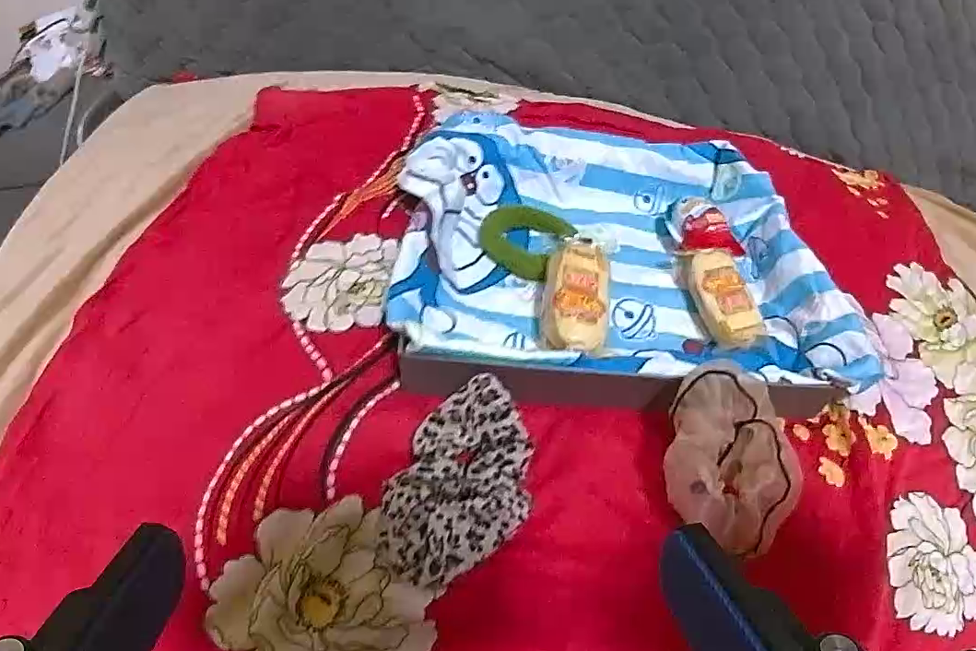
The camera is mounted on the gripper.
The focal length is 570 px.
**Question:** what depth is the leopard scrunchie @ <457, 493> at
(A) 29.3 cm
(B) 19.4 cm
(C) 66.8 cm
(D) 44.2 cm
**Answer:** (A) 29.3 cm

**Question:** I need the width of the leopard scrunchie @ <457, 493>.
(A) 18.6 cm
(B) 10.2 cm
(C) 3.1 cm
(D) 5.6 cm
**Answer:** (B) 10.2 cm

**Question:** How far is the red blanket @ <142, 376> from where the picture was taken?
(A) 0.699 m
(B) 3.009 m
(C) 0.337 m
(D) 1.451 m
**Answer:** (C) 0.337 m

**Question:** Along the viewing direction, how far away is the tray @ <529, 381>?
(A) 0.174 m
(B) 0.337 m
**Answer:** (B) 0.337 m

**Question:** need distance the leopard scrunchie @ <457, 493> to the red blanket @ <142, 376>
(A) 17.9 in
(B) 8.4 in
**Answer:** (B) 8.4 in

